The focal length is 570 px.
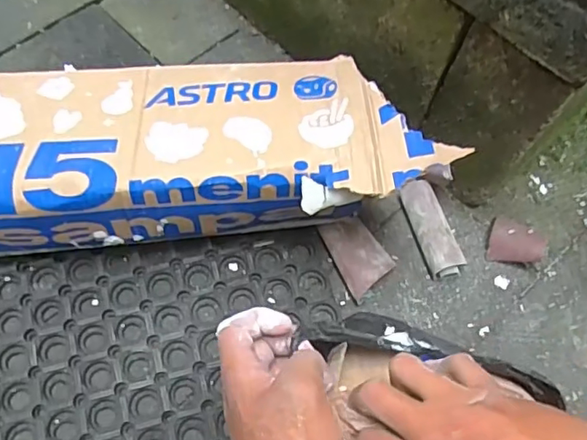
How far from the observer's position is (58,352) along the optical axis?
1.691ft

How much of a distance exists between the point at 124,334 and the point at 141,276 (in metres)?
0.058

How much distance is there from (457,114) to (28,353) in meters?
0.459

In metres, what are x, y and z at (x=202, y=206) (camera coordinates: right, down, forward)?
(-0.077, -0.011, 0.479)

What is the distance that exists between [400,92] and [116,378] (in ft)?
1.284

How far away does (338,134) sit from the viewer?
1.557 feet

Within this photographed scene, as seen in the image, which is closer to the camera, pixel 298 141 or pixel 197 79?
pixel 298 141

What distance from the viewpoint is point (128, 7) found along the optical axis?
707 millimetres

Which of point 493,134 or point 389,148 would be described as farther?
point 493,134

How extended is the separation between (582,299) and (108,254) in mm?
483

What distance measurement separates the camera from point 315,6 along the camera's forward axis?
600mm

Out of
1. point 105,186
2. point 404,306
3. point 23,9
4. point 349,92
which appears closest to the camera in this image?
point 105,186

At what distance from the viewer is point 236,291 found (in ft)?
1.815

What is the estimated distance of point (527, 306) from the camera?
57.7 centimetres

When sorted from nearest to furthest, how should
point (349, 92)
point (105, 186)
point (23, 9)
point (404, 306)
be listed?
point (105, 186) → point (349, 92) → point (404, 306) → point (23, 9)

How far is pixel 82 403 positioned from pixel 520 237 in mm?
450

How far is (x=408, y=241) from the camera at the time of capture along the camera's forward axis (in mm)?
597

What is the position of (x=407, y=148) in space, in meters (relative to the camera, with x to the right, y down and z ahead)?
(0.093, -0.058, 0.468)

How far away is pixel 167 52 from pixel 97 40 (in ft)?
0.279

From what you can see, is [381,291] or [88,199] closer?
[88,199]

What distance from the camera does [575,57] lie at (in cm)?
41.4

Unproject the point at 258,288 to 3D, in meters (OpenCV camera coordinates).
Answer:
(-0.035, 0.068, 0.557)

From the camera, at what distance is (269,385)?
305mm
